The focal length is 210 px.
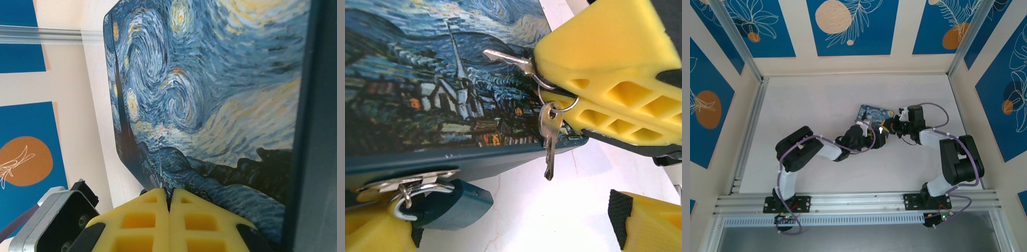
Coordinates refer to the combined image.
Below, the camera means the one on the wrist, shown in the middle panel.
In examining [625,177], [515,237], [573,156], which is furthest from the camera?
[625,177]

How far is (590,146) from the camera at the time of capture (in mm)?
260

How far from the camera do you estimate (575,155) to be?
0.228 m

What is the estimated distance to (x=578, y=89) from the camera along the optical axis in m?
0.071

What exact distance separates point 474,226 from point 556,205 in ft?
0.265

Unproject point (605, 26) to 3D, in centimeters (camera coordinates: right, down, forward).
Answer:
(2.8, -3.1, 6.3)

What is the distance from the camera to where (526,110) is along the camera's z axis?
0.076 m

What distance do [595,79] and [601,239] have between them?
7.52 inches

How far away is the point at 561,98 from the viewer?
8.0 cm

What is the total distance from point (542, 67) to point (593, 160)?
20.7cm

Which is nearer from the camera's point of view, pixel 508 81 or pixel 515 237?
pixel 508 81

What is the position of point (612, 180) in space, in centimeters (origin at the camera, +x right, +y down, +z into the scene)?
(12.7, 7.1, 26.3)

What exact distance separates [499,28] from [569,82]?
3.8 cm

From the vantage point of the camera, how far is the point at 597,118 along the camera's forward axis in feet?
0.287

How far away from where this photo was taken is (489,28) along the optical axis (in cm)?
8.0

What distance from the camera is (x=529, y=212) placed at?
15.3 centimetres

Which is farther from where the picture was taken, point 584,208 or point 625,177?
point 625,177
